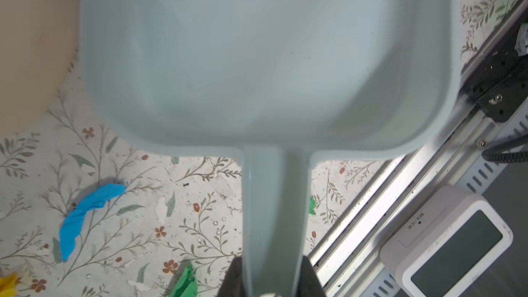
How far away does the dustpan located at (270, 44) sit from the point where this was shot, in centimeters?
~10.2 cm.
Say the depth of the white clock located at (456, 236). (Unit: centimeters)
~27.3 cm.
